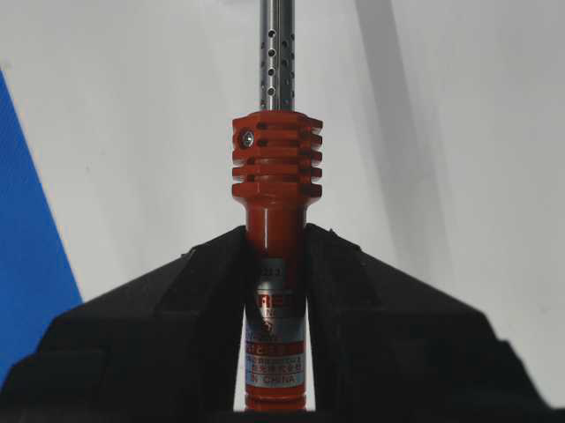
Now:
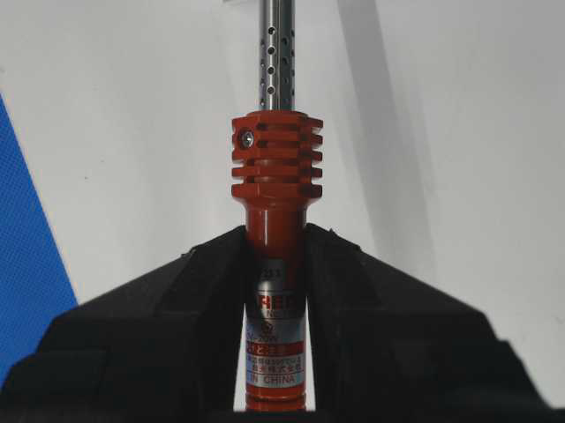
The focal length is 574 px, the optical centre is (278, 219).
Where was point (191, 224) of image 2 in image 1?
[191, 214]
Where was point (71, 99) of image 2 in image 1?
[74, 92]
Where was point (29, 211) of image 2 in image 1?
[34, 203]
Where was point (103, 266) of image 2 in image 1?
[106, 257]
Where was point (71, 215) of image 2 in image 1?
[74, 207]
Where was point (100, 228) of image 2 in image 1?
[102, 219]
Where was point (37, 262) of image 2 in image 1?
[41, 254]
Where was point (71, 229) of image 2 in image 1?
[74, 221]
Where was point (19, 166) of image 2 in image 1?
[24, 159]
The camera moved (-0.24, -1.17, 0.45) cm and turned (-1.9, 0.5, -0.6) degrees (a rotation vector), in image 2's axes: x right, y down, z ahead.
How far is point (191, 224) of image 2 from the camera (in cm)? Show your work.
In image 1: (191, 214)
Lens distortion: small
Corrected for the turn = (191, 214) rotated by (1.9, -0.5, 0.6) degrees = (186, 194)
Parallax in y = 194 − 224 = -30 px
Pixels from centre = 194 − 219 = -25 px
Depth = (focal length × move down − pixels from centre × move ahead) ÷ parallax = (574 × (-1.17) − (-25) × 0.45) ÷ (-30) = (-671.58 − (-11.25)) ÷ (-30) = -660.33 ÷ (-30) = 22.0 cm
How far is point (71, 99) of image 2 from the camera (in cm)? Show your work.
In image 1: (74, 92)
Lens distortion: small
Corrected for the turn = (74, 92) rotated by (1.9, -0.5, 0.6) degrees = (68, 69)
Parallax in y = 69 − 99 = -30 px
Pixels from centre = 69 − 219 = -150 px
Depth = (focal length × move down − pixels from centre × move ahead) ÷ parallax = (574 × (-1.17) − (-150) × 0.45) ÷ (-30) = (-671.58 − (-67.5)) ÷ (-30) = -604.08 ÷ (-30) = 20.1 cm
